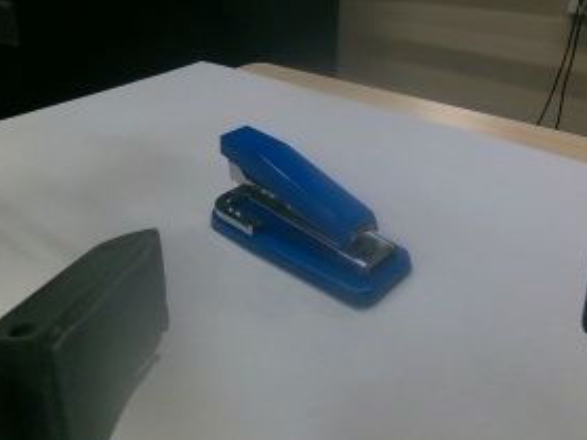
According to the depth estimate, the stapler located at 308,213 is 254 mm from the camera.
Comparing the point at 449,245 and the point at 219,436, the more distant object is the point at 449,245.
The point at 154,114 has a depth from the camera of 495 mm.
